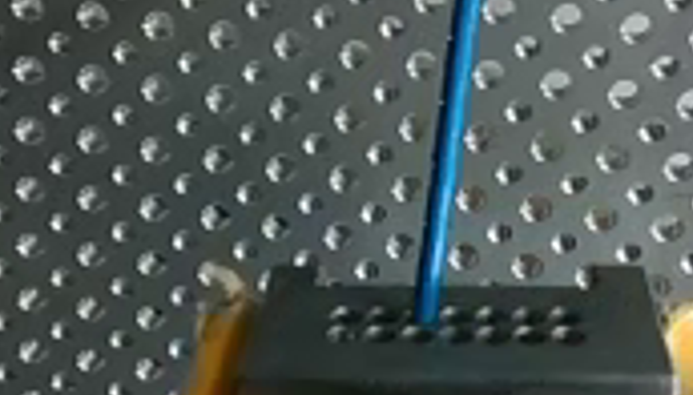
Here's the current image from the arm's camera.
* **distance camera to point (42, 380):** 0.425 m
* **distance from camera to point (485, 207):** 0.371 m
* **point (594, 239) depth value:** 0.369 m
* **point (654, 98) distance from lens:** 0.349 m
* **depth at point (541, 58):** 0.350 m
* **distance between point (654, 98) and point (578, 268):** 0.060 m
* **distance camera to point (578, 268):** 0.375 m
